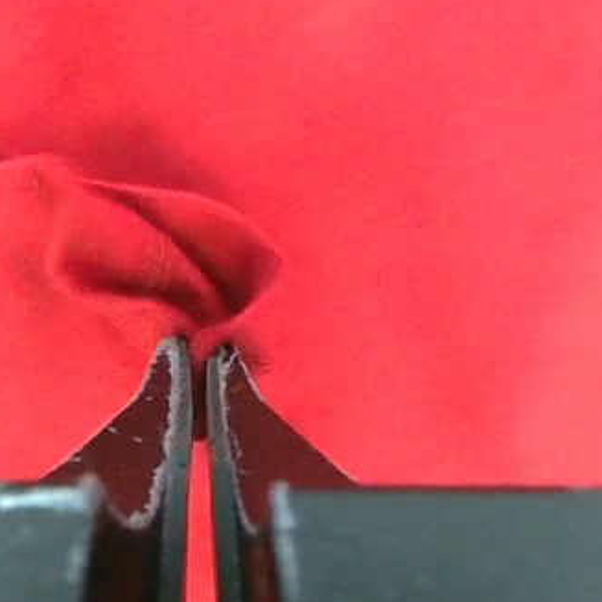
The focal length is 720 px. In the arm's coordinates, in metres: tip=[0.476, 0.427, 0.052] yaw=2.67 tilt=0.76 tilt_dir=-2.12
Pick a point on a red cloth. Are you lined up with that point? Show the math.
Red cloth: at (166, 249)
Where the gripper would land if lowered straight down: (194, 336)
Gap right in the picture ≈ -0.006 m
Gap up in the picture ≈ 0.021 m
Picture right, in the arm's axes = (cos(yaw), sin(yaw)) = (cos(2.67), sin(2.67)) = (-0.891, 0.454)
Picture up, in the arm's axes = (-sin(yaw), cos(yaw)) = (-0.454, -0.891)
Move = gap right × picture right + gap up × picture up = -0.006 × (-0.891, 0.454) + 0.021 × (-0.454, -0.891) = (-0.004, -0.021) m
Target = tip + move = (0.476, 0.427) + (-0.004, -0.021) = (0.472, 0.406) m
Distance to move = √((-0.004)² + (-0.021)²) = 0.021 m
Lined up (within 0.02 m)? 0.021 ≥ 0.02, so no
